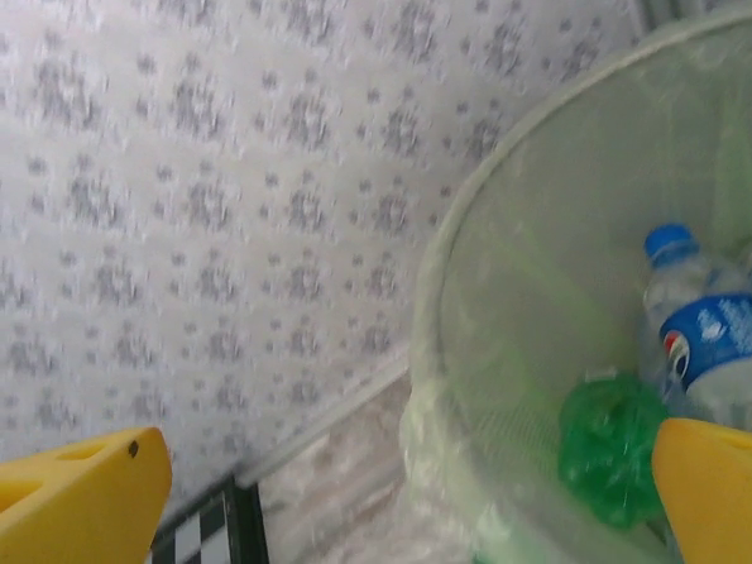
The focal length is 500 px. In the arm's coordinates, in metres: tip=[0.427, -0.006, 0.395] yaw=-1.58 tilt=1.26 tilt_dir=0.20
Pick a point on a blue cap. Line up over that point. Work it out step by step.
Blue cap: at (670, 234)
Where the gripper would land: (578, 550)
Offset right in the image ≈ 0.074 m
Offset up in the image ≈ 0.200 m
Image right, in the arm's axes = (cos(yaw), sin(yaw)) = (cos(-1.58), sin(-1.58)) = (-0.009, -1.000)
Image up, in the arm's axes = (-sin(yaw), cos(yaw)) = (1.000, -0.009)
Move = offset right * image right + offset up * image up = 0.074 * (-0.009, -1.000) + 0.200 * (1.000, -0.009) = (0.199, -0.076) m
Target = tip + move = (0.427, -0.006) + (0.199, -0.076) = (0.626, -0.082) m
Length of the move = sqrt(0.199^2 + (-0.076)^2) = 0.213 m
Already lined up (within 0.02 m)? 0.213 >= 0.02, so no
